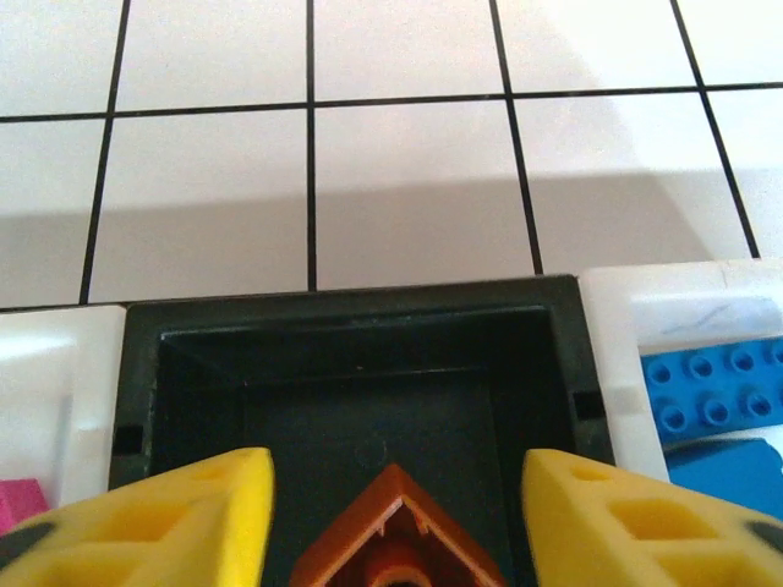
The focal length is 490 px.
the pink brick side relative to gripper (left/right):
left
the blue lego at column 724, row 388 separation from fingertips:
14.5 cm
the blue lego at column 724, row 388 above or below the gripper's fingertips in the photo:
above
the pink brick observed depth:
17.0 cm
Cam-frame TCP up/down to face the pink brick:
down
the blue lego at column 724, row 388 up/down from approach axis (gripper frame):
down 3.5 cm
